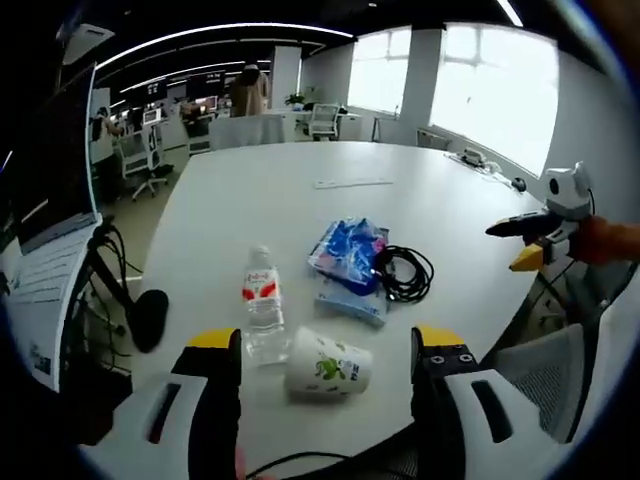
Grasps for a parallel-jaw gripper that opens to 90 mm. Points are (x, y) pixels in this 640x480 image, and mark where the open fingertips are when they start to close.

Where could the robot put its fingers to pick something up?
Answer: [[240, 288], [287, 285]]

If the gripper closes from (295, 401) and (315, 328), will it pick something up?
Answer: Yes

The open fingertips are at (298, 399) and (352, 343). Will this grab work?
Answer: Yes

